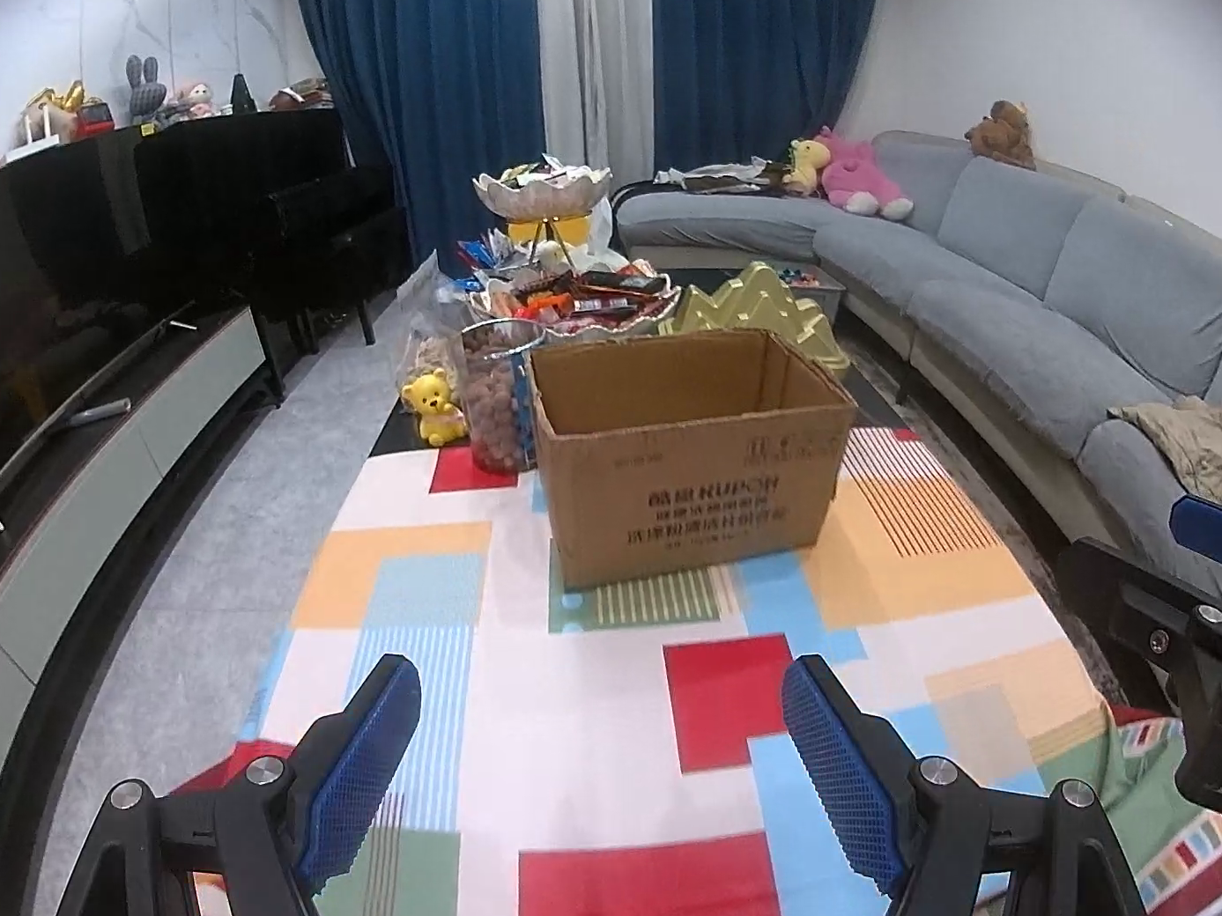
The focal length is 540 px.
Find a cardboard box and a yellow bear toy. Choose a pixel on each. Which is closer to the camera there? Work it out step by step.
Cardboard box: at (683, 453), depth ≈ 36.3 cm
Yellow bear toy: at (428, 393), depth ≈ 58.5 cm
Compare the depths: 36.3 < 58.5
Closer to the camera: cardboard box
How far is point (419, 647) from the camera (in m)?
0.40
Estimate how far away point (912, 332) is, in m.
1.29
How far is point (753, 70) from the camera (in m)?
1.97
